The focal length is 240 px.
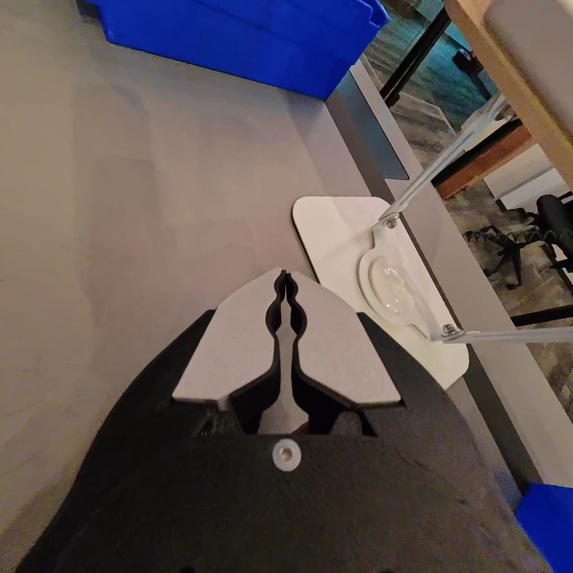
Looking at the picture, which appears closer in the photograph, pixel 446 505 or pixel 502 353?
pixel 446 505

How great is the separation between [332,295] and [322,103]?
0.361m

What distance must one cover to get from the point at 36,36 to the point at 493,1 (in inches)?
11.80

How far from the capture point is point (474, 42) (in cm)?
13.2

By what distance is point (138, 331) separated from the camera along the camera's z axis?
14.1cm

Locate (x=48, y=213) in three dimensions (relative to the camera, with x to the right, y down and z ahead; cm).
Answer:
(-14.1, -4.3, 14.2)

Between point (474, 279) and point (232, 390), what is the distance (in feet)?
1.370

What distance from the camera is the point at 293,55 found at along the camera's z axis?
0.271 m

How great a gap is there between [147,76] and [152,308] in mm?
216

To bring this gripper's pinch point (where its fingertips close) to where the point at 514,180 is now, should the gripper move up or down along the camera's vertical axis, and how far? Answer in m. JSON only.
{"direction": "up", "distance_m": 1.248}

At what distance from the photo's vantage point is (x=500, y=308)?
36.1cm

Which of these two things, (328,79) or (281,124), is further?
(328,79)

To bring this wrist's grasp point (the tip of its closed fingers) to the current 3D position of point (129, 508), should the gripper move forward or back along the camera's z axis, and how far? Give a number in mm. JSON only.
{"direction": "back", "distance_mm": 102}

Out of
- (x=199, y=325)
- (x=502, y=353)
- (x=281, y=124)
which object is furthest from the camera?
(x=502, y=353)

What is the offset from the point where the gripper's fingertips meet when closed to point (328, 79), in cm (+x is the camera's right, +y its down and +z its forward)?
(5.6, -26.7, 17.4)

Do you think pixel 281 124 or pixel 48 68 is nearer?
pixel 48 68

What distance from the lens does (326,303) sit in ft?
0.330

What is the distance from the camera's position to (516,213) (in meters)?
3.188

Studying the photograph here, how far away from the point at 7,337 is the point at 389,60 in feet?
14.754

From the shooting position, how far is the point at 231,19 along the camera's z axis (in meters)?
0.220

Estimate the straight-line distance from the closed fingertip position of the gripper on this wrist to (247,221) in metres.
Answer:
0.086

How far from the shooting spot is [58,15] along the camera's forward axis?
0.639 feet

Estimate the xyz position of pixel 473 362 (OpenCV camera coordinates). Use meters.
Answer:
(0.218, 0.089, 0.280)

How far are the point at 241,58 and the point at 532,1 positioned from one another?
24.7 cm

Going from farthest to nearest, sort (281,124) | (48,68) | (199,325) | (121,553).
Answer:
(281,124) → (48,68) → (199,325) → (121,553)

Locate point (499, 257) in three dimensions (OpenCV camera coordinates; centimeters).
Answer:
(212.5, -29.4, 240.2)

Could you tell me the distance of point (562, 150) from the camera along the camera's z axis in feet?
0.371
